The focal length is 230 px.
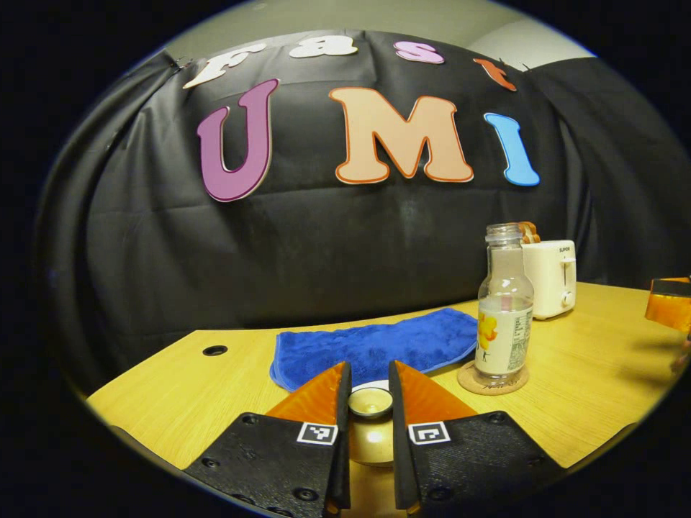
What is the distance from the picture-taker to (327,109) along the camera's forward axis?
18.02 inches

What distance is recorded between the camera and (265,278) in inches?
18.66

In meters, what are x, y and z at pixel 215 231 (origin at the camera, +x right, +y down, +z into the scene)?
(-0.295, -0.072, 0.458)

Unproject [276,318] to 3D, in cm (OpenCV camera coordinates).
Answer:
(-15.7, 14.9, 48.7)

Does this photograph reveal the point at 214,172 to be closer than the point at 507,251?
No

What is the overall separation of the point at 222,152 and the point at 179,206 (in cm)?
18.0

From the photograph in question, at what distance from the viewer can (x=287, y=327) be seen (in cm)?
49.1

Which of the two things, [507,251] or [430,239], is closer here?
[507,251]

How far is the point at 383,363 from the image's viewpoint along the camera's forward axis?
24.0cm

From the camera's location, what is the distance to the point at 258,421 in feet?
0.220

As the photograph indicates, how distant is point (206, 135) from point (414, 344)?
69.5 cm

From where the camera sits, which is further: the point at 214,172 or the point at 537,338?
the point at 214,172

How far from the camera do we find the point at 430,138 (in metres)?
0.475

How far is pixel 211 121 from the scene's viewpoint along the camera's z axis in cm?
43.4

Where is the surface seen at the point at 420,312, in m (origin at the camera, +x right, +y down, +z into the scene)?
(0.172, 0.141, 0.497)

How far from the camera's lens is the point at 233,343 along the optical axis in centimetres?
39.5

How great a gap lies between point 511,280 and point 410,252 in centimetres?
32.2

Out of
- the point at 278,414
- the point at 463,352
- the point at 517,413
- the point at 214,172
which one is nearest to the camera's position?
the point at 278,414

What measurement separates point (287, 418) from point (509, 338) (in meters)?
0.197

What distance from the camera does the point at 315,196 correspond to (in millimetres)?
469

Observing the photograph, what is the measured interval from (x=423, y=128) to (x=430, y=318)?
0.510 metres

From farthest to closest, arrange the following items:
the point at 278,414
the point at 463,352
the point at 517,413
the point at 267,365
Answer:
the point at 267,365
the point at 463,352
the point at 517,413
the point at 278,414

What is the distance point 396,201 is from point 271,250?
296 mm
